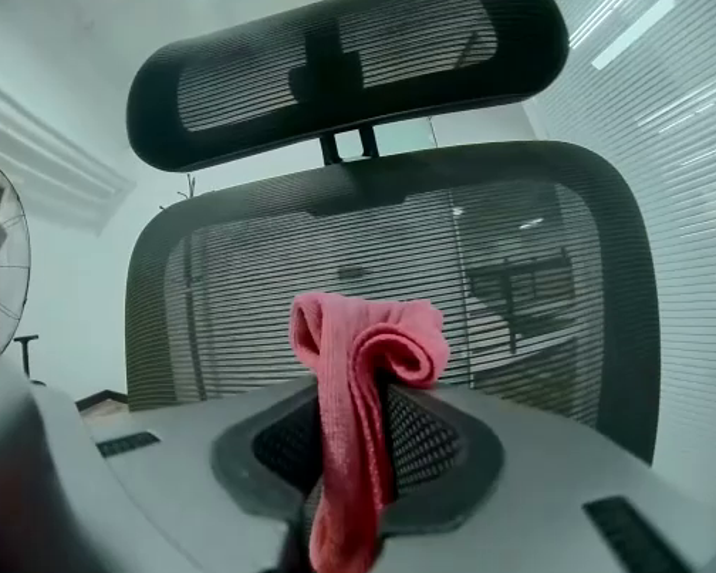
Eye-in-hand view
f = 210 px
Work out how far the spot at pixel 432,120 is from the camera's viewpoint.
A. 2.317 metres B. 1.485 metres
B.
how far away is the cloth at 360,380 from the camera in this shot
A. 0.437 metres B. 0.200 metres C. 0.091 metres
C.
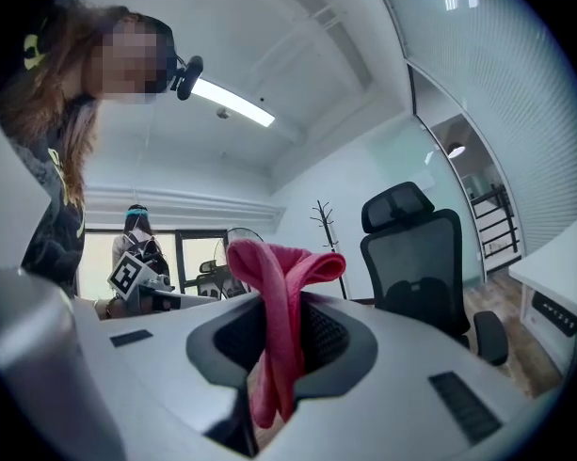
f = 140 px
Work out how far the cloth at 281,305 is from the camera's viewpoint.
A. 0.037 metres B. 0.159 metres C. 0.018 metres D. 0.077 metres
D.
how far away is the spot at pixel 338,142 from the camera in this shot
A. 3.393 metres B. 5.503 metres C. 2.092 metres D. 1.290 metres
C.
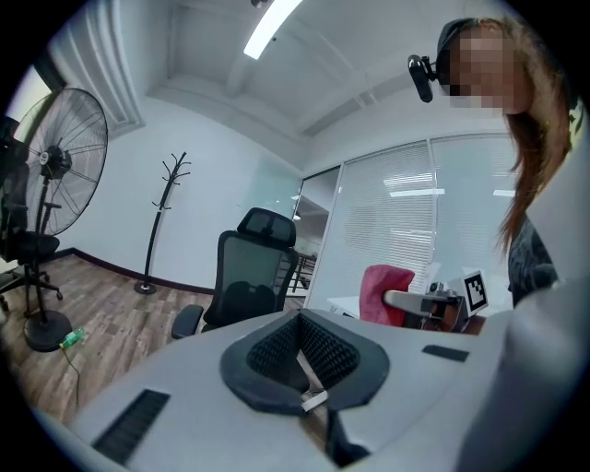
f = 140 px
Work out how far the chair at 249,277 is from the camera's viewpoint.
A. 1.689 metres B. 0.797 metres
B.
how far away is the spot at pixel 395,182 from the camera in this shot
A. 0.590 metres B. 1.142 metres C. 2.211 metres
B.
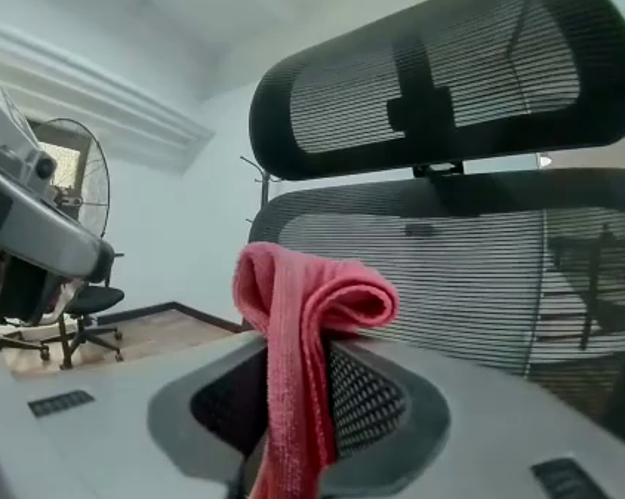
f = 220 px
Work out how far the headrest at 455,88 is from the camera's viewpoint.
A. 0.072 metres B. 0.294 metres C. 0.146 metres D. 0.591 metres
C.
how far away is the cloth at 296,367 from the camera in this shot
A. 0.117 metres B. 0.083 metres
B.
